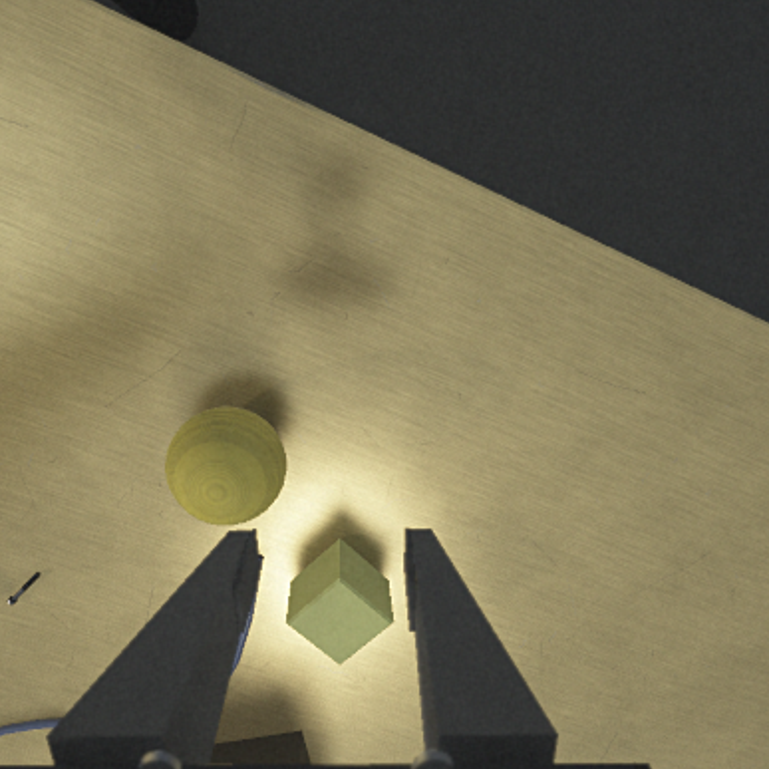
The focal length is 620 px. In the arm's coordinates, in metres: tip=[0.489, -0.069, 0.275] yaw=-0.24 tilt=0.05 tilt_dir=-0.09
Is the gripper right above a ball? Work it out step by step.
Ball: pixel (225, 465)
Going straight down, the gripper lands at: (335, 356)
Gap right in the image ≈ -0.049 m
Gap up in the image ≈ -0.033 m
Image right, in the arm's axes = (cos(yaw), sin(yaw)) = (cos(-0.24), sin(-0.24)) = (0.971, -0.238)
Image up, in the arm's axes = (-sin(yaw), cos(yaw)) = (0.238, 0.971)
Move = gap right × image right + gap up × image up = -0.049 × (0.971, -0.238) + (-0.033) × (0.238, 0.971) = (-0.055, -0.020) m
New position = tip + move = (0.489, -0.069) + (-0.055, -0.020) = (0.434, -0.089) m
Distance to move = √((-0.055)² + (-0.020)²) = 0.059 m
Lined up (within 0.02 m)? 0.059 ≥ 0.02, so no
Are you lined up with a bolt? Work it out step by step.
Bolt: pixel (24, 589)
Going straight down, the gripper lands at: (335, 356)
Gap right in the image ≈ -0.178 m
Gap up in the image ≈ -0.128 m
Image right, in the arm's axes = (cos(yaw), sin(yaw)) = (cos(-0.24), sin(-0.24)) = (0.971, -0.238)
Image up, in the arm's axes = (-sin(yaw), cos(yaw)) = (0.238, 0.971)
Move = gap right × image right + gap up × image up = -0.178 × (0.971, -0.238) + (-0.128) × (0.238, 0.971) = (-0.203, -0.082) m
New position = tip + move = (0.489, -0.069) + (-0.203, -0.082) = (0.286, -0.151) m
Distance to move = √((-0.203)² + (-0.082)²) = 0.219 m
Lined up (within 0.02 m)? 0.219 ≥ 0.02, so no
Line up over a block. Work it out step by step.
Block: pixel (338, 603)
Going straight down, the gripper lands at: (335, 356)
Gap right in the image ≈ -0.002 m
Gap up in the image ≈ -0.118 m
Image right, in the arm's axes = (cos(yaw), sin(yaw)) = (cos(-0.24), sin(-0.24)) = (0.971, -0.238)
Image up, in the arm's axes = (-sin(yaw), cos(yaw)) = (0.238, 0.971)
Move = gap right × image right + gap up × image up = -0.002 × (0.971, -0.238) + (-0.118) × (0.238, 0.971) = (-0.030, -0.114) m
New position = tip + move = (0.489, -0.069) + (-0.030, -0.114) = (0.459, -0.183) m
Distance to move = √((-0.030)² + (-0.114)²) = 0.118 m
Lined up before moving (within 0.02 m)? 0.118 ≥ 0.02, so no
